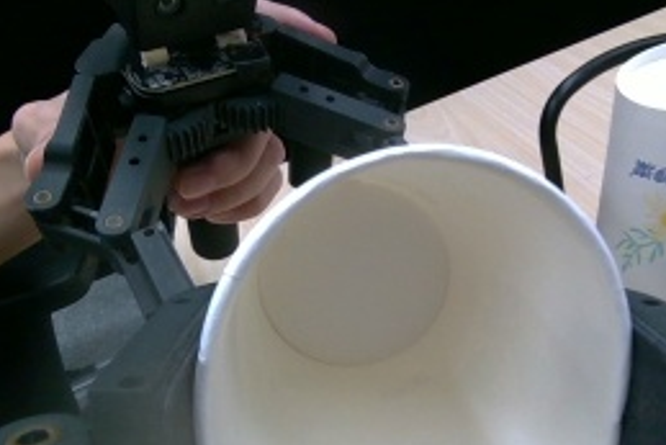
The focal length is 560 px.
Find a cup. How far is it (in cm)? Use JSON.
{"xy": [407, 389], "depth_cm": 13.6}
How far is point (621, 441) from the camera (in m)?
0.09
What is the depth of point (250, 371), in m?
0.10
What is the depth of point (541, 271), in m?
0.10
